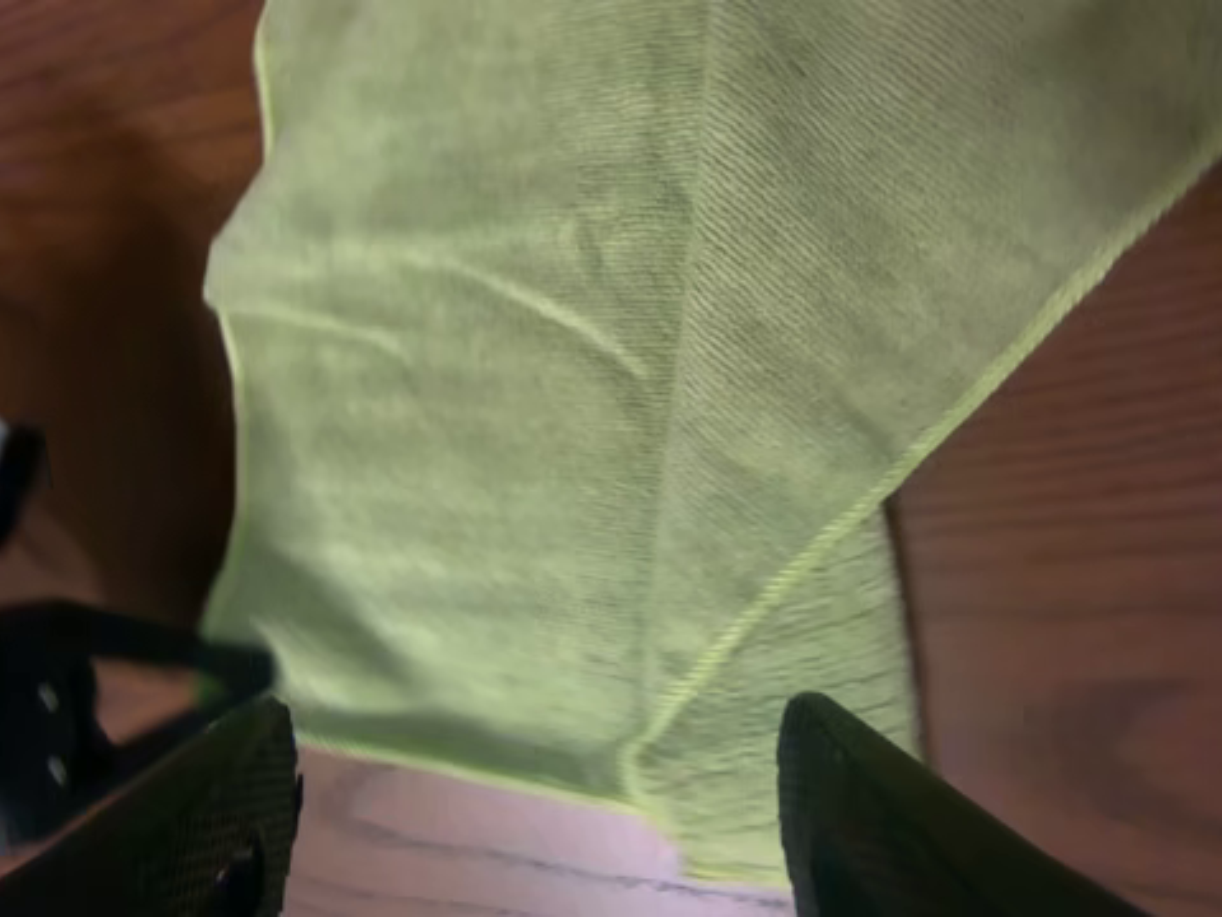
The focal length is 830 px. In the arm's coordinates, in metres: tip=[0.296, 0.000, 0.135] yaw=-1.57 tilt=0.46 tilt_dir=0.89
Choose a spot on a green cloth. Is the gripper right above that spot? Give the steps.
Green cloth: pixel (655, 245)
Where the gripper would land: (707, 530)
Gap right in the picture: about -0.020 m
Gap up in the picture: about 0.073 m
Picture right, in the arm's axes = (cos(yaw), sin(yaw)) = (cos(-1.57), sin(-1.57)) = (0.001, -1.000)
Picture up, in the arm's axes = (-sin(yaw), cos(yaw)) = (1.000, 0.001)
Move = gap right * picture right + gap up * picture up = -0.020 * (0.001, -1.000) + 0.073 * (1.000, 0.001) = (0.073, 0.020) m
New position = tip + move = (0.296, 0.000) + (0.073, 0.020) = (0.369, 0.020) m
Distance to move = sqrt(0.073^2 + 0.020^2) = 0.076 m
Lined up (within 0.02 m)? 0.076 >= 0.02, so no
